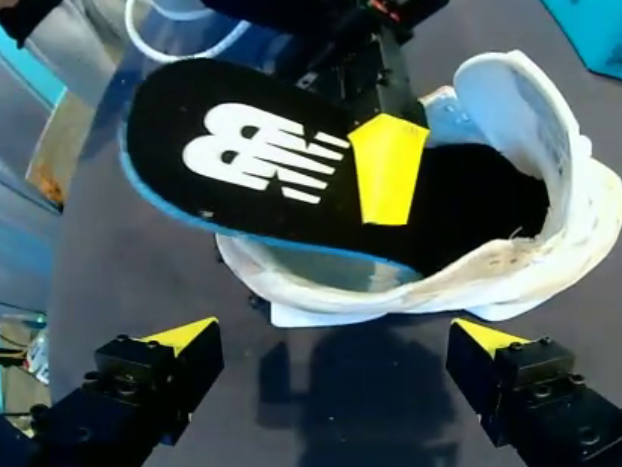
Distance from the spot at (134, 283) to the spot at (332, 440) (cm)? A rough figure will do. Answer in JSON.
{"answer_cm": 21}
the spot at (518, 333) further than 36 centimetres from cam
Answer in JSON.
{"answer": false}
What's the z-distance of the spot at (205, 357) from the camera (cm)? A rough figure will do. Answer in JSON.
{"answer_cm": 10}
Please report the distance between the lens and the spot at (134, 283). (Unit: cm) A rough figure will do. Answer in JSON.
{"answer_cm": 25}
